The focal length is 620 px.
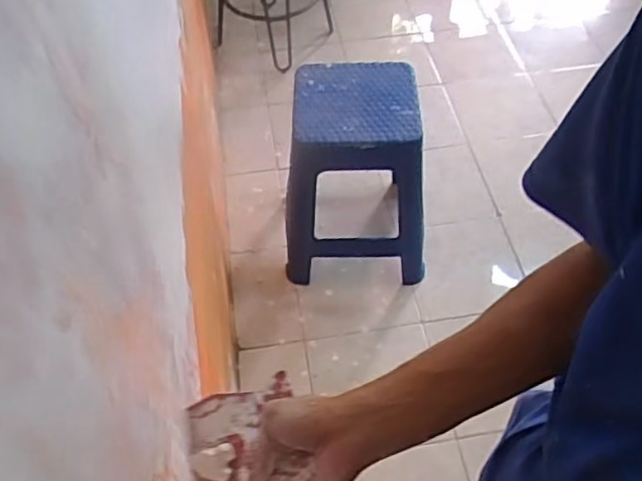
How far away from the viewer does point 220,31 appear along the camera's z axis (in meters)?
2.196

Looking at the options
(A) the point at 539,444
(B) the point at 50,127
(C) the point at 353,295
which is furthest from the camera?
(C) the point at 353,295

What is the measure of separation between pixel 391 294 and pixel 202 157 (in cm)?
59.0

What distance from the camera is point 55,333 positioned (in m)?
0.326

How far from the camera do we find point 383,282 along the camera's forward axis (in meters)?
1.634

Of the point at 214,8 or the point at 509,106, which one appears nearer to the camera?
the point at 509,106

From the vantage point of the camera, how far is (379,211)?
68.61 inches

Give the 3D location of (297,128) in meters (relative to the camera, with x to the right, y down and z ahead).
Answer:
(-0.051, -0.240, 1.330)

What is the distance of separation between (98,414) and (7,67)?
8.06 inches

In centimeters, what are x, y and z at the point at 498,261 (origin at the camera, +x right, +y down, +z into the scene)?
(48.9, 5.8, 170.8)

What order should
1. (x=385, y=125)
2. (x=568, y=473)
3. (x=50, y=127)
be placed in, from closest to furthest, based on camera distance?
1. (x=50, y=127)
2. (x=568, y=473)
3. (x=385, y=125)

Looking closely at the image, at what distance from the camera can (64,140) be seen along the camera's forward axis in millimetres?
378

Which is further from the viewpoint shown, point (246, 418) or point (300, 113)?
point (300, 113)

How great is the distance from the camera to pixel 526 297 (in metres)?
0.465

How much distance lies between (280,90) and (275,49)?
17.9cm

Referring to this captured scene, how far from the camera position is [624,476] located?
0.367m

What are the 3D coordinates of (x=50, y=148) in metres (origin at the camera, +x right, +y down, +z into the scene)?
(-0.155, -0.053, 0.356)

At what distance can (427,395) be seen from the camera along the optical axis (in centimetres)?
44.9

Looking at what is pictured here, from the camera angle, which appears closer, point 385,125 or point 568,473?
point 568,473

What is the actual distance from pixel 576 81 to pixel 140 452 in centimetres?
221.1

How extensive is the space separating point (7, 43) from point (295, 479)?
36.1 cm

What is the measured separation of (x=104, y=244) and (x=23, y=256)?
14.9cm

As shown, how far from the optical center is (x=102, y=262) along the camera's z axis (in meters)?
0.433
